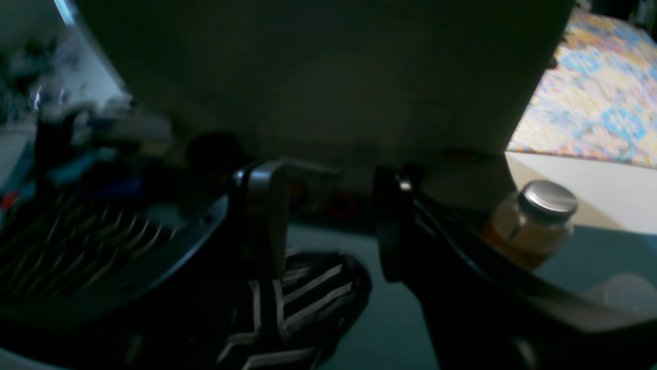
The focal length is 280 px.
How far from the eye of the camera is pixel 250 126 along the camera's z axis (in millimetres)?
527

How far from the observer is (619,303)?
21.4 cm

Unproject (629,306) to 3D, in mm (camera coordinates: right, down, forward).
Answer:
(231, 93, 212)

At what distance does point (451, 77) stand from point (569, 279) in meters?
0.305

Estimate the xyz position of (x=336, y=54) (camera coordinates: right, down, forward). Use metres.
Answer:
(0.011, -0.185, 0.396)

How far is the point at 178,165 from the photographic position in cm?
50.8

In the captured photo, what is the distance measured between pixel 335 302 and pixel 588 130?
0.585m

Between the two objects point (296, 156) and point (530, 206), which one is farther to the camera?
point (296, 156)

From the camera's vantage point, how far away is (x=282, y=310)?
33.3 centimetres

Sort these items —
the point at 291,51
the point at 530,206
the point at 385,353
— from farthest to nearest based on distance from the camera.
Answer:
the point at 291,51
the point at 385,353
the point at 530,206

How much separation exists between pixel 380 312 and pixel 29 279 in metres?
0.467

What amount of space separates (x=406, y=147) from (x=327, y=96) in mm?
165

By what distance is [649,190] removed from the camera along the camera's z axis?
0.438 m

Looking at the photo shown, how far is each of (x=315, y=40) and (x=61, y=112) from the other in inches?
20.96

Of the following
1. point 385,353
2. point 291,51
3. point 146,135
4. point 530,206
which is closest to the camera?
point 530,206

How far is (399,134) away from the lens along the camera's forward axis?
0.477 m

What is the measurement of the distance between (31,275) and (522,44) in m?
0.713

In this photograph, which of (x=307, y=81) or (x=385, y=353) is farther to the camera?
(x=307, y=81)

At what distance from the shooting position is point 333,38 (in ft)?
1.252

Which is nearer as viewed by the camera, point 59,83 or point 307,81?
point 307,81

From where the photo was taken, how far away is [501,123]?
0.436 m

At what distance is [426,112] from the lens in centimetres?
44.0

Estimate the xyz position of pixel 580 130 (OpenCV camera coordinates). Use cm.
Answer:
(48.5, -10.5, 53.6)
